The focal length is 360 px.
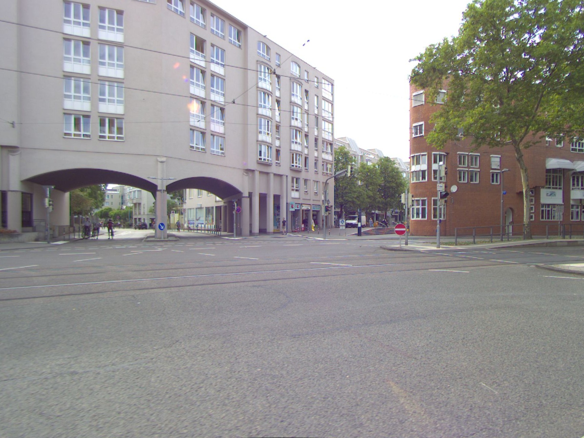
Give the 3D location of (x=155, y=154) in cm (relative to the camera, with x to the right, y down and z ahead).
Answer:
(-1098, -498, 2875)

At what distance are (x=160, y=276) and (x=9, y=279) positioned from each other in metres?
3.46

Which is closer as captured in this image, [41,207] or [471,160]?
[41,207]

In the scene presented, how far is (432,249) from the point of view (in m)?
17.1

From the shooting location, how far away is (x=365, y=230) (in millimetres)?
43022

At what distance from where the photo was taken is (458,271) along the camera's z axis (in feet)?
33.2

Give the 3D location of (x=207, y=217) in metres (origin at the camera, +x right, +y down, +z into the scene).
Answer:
(-12.42, -0.23, 52.73)

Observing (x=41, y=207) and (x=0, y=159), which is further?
(x=41, y=207)

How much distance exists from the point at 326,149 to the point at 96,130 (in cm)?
3007

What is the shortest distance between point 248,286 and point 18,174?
26.3 metres

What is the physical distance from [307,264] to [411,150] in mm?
34072

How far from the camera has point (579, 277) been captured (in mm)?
9126

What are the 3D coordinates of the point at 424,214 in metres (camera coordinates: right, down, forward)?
(14.82, -0.45, 40.57)

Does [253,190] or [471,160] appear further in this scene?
[471,160]

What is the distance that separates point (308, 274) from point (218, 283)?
2516 mm

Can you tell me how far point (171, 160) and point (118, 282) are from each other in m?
23.0

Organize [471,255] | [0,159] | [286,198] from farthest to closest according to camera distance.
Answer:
1. [286,198]
2. [0,159]
3. [471,255]

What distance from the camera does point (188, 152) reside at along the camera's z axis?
31.2 m

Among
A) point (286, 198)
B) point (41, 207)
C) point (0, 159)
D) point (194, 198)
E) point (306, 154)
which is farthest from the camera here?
point (194, 198)

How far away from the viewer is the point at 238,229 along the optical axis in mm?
40651

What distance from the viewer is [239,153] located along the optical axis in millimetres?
36427

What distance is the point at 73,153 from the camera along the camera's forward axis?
2673 cm

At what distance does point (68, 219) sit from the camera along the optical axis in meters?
40.8
